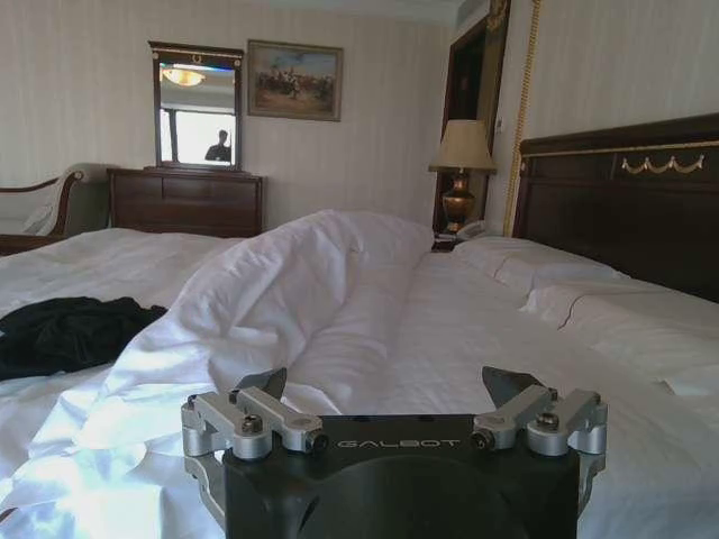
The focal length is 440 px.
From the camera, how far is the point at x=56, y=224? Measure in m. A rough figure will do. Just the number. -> 3.1
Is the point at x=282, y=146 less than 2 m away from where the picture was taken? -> no
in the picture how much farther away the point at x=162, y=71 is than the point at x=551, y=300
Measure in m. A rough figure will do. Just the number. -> 2.3
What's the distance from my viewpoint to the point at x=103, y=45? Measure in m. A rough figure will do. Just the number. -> 3.5
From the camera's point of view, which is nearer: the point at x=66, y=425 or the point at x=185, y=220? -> point at x=66, y=425
